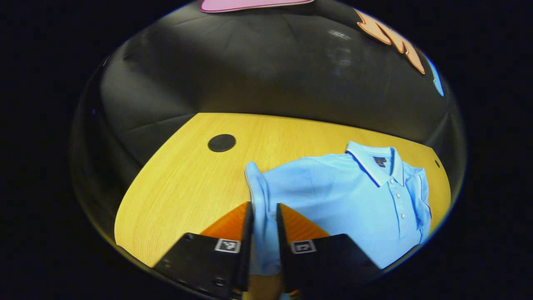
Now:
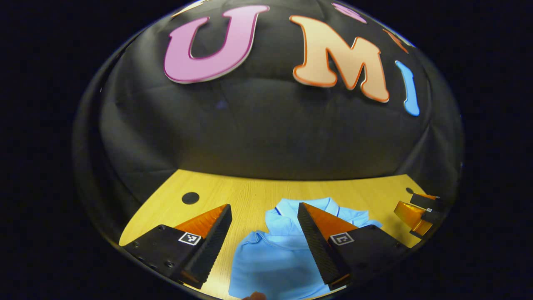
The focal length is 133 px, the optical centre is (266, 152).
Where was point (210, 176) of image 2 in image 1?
[246, 116]
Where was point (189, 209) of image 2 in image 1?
[222, 160]
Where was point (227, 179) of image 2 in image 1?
[272, 119]
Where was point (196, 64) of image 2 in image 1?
out of view
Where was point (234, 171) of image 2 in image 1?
[282, 107]
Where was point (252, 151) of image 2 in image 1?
[312, 82]
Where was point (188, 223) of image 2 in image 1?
on the gripper
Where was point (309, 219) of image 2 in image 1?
on the gripper
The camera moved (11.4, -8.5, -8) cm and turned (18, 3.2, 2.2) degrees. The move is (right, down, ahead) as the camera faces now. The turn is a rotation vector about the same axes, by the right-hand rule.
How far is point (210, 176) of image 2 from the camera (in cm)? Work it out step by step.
Match in image 1: (246, 116)
Lens distortion: too large to triangulate
Depth: about 39.4 cm
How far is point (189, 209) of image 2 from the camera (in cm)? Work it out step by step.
Match in image 1: (222, 160)
Lens distortion: too large to triangulate
Depth: about 25.9 cm
